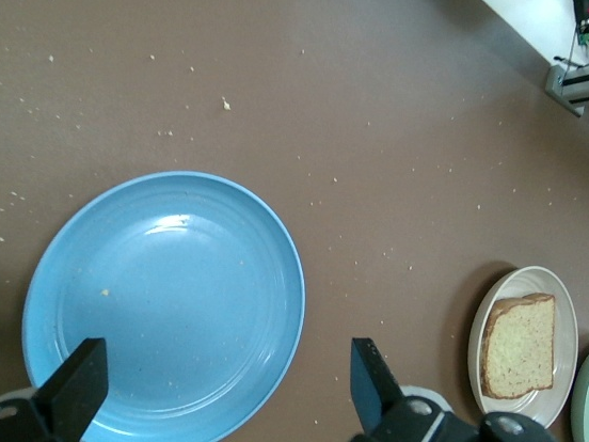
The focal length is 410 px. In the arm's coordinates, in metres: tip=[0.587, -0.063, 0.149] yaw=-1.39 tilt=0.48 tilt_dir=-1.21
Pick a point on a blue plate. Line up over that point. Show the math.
Blue plate: at (175, 266)
Spot straight below the gripper: (149, 278)
Gap right in the picture ≈ 0.019 m
Gap up in the picture ≈ 0.008 m
Picture right, in the arm's axes = (cos(yaw), sin(yaw)) = (cos(-1.39), sin(-1.39)) = (0.180, -0.984)
Picture up, in the arm's axes = (-sin(yaw), cos(yaw)) = (0.984, 0.180)
Move = gap right × picture right + gap up × picture up = 0.019 × (0.180, -0.984) + 0.008 × (0.984, 0.180) = (0.011, -0.017) m
Goal = tip + move = (0.587, -0.063) + (0.011, -0.017) = (0.598, -0.080) m
Length of the move = √(0.011² + (-0.017)²) = 0.02025 m
Lined up before moving (within 0.02 m)? 0.02025 ≥ 0.02, so no
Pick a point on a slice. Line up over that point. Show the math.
Slice: at (516, 348)
Spot straight below the gripper: (149, 278)
Gap right in the picture ≈ 0.406 m
Gap up in the picture ≈ -0.123 m
Picture right, in the arm's axes = (cos(yaw), sin(yaw)) = (cos(-1.39), sin(-1.39)) = (0.180, -0.984)
Picture up, in the arm's axes = (-sin(yaw), cos(yaw)) = (0.984, 0.180)
Move = gap right × picture right + gap up × picture up = 0.406 × (0.180, -0.984) + (-0.123) × (0.984, 0.180) = (-0.048, -0.422) m
Goal = tip + move = (0.587, -0.063) + (-0.048, -0.422) = (0.539, -0.485) m
Length of the move = √((-0.048)² + (-0.422)²) = 0.425 m
Lined up before moving (within 0.02 m)? 0.425 ≥ 0.02, so no
